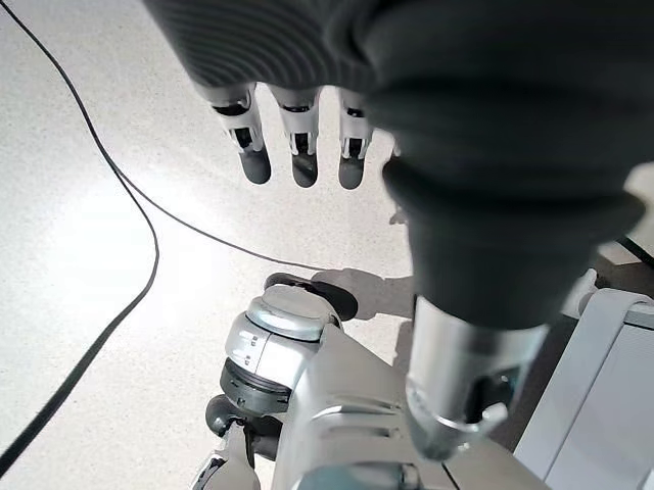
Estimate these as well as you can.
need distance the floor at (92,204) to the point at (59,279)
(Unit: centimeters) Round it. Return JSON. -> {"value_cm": 15}
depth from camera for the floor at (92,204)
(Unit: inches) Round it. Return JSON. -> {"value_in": 23}
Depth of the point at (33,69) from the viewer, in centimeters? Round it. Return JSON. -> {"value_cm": 56}
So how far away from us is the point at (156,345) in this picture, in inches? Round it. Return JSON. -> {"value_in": 24}
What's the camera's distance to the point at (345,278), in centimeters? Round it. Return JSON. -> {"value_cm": 65}
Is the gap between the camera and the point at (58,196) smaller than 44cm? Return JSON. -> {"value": false}
